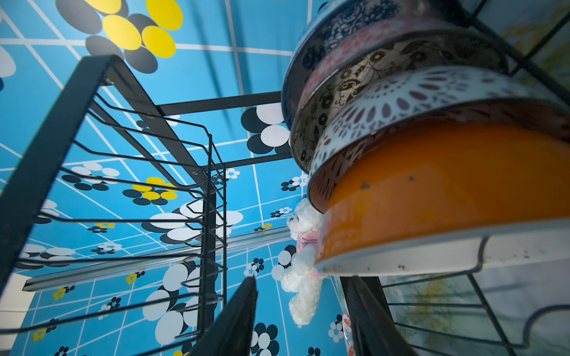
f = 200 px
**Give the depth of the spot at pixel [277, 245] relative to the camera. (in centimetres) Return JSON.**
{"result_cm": 74.2}

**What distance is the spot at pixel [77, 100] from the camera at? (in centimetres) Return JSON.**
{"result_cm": 10.9}

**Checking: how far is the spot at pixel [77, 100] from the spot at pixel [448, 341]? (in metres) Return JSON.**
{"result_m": 0.323}

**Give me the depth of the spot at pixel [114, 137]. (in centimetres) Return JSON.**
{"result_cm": 32.3}

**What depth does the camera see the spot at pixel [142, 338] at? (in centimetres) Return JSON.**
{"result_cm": 59.2}

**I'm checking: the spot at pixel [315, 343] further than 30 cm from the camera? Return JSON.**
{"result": true}

